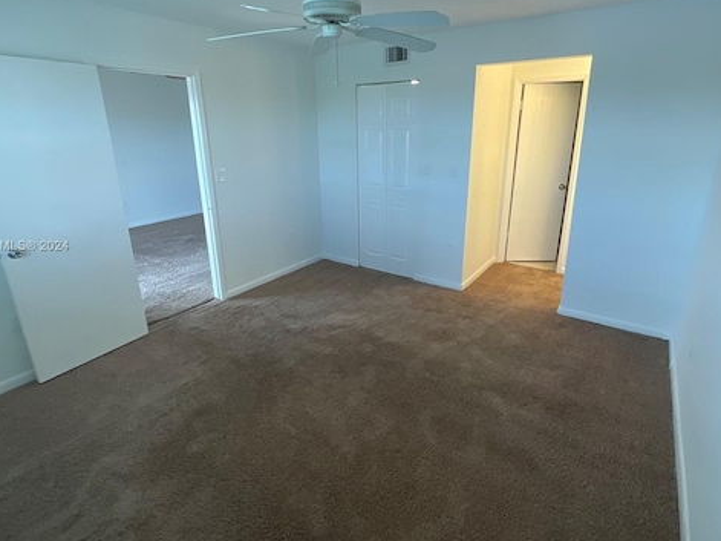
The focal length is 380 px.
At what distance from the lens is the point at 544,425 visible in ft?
7.35

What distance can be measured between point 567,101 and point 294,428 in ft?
13.7

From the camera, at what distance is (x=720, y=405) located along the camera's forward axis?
1.55 meters

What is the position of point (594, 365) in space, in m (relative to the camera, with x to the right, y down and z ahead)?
(1.65, 0.66, 2.75)

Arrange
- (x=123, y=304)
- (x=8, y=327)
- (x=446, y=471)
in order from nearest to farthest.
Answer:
(x=446, y=471) < (x=8, y=327) < (x=123, y=304)

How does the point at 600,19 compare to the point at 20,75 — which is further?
the point at 600,19

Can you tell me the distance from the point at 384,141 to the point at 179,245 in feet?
11.1

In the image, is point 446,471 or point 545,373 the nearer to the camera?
point 446,471

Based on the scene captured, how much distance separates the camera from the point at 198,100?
3228 mm

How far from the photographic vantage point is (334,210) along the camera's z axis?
4708 millimetres

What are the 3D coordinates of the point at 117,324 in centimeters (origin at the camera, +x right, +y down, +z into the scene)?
(-188, 40, 301)

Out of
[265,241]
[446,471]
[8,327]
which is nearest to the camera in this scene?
[446,471]

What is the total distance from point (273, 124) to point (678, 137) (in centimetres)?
345

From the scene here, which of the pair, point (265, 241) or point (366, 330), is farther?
point (265, 241)

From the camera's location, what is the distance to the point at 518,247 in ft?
15.7

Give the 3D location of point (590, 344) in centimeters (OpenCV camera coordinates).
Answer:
(178, 55, 302)

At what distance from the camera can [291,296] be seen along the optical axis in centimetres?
393

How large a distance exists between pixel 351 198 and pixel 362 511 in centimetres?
333

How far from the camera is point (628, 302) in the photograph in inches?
125

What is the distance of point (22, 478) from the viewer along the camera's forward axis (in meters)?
1.97

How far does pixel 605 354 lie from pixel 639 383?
1.11 ft

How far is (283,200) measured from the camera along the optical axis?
14.0ft

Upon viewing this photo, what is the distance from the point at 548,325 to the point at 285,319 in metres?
2.27
